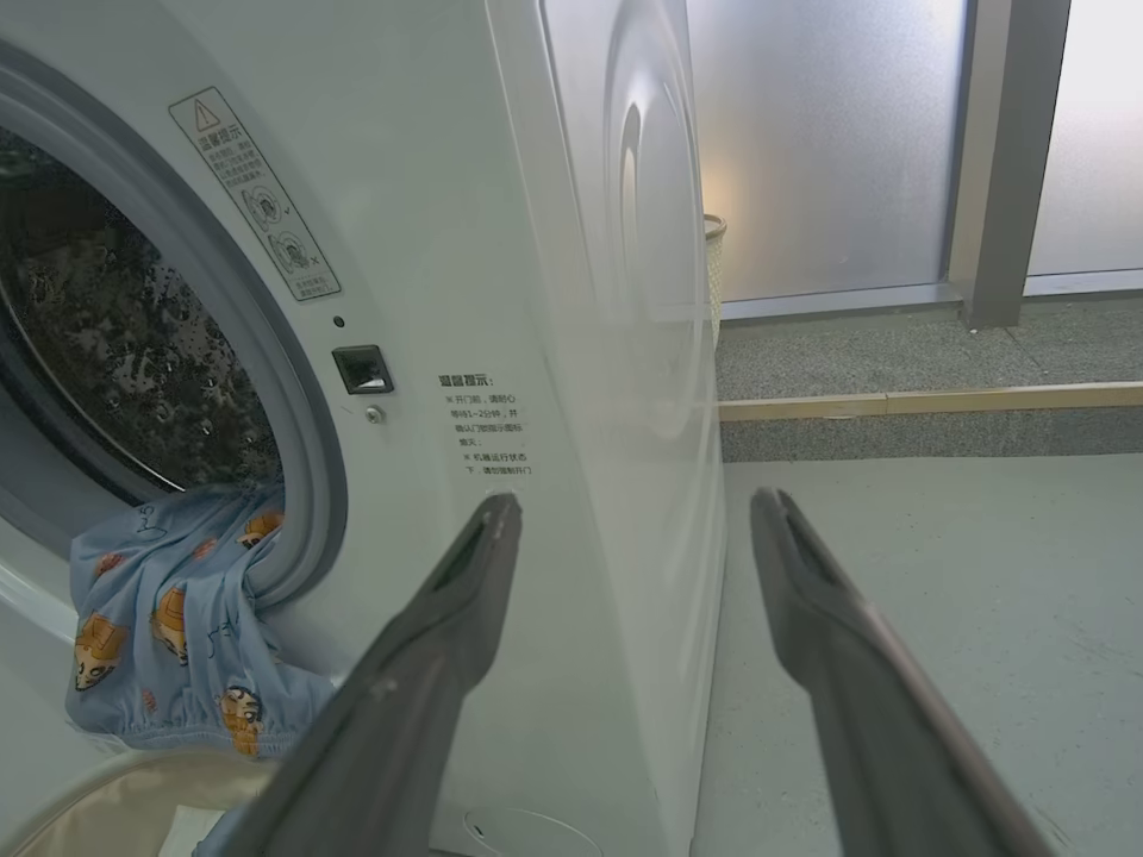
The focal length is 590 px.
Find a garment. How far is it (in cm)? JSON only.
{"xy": [180, 676], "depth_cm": 36.4}
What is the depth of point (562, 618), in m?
0.286
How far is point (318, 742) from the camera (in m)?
0.061
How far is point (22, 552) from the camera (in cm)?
40.9
